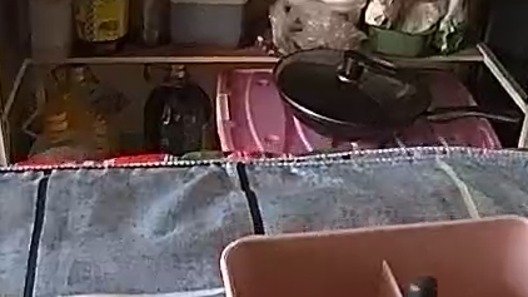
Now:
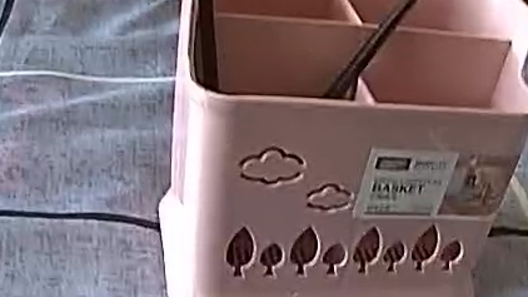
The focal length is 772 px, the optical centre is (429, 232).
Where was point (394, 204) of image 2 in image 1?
out of view
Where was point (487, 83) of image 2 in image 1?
out of view
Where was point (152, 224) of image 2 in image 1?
out of view
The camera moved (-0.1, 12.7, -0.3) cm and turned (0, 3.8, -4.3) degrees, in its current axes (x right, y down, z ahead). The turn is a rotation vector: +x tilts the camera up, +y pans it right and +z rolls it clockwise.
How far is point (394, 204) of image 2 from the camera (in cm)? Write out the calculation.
Match in image 1: out of view, so can't triangulate
Depth by eye ~ 32.3 cm
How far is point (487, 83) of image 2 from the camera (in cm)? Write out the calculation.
Match in image 1: out of view, so can't triangulate
Depth by eye ~ 35.0 cm
